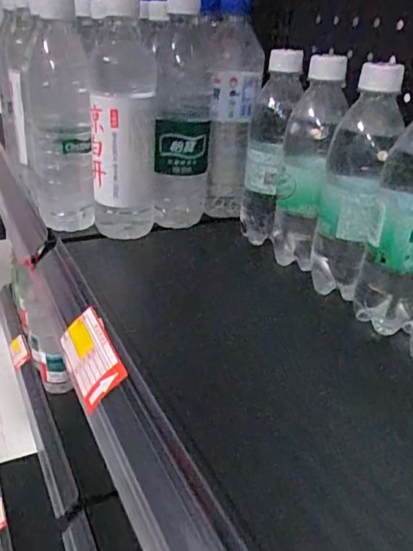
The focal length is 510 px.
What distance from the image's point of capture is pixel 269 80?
0.495 m

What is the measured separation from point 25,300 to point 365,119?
2.702 ft

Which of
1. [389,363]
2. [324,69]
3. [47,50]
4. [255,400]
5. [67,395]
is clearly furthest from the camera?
[67,395]

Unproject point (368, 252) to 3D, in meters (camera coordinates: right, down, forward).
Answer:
(0.125, -0.018, 0.400)

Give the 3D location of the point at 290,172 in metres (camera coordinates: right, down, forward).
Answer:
(0.075, -0.092, 0.464)

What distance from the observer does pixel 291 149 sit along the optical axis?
46.6cm

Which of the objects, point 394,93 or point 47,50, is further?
point 47,50

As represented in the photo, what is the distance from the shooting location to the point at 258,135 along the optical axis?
0.514 meters

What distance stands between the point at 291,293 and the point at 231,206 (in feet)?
0.458

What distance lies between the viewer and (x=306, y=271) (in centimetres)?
49.2

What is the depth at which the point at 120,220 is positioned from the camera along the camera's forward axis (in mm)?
546

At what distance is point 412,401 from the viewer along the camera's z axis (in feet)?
1.208

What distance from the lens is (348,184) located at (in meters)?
0.413

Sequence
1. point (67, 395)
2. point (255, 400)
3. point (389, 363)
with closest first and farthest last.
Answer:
point (389, 363) → point (255, 400) → point (67, 395)

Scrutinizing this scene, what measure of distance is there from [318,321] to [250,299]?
93 mm

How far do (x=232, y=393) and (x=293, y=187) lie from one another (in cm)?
20.5

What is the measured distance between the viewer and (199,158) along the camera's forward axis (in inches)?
21.43

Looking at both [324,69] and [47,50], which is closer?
[324,69]

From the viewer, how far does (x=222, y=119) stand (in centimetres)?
54.6

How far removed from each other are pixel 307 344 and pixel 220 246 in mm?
161

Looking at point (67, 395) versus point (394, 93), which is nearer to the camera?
point (394, 93)

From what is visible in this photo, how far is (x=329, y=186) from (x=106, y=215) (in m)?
0.232

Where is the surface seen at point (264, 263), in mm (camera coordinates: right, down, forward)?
(60, -12, 533)
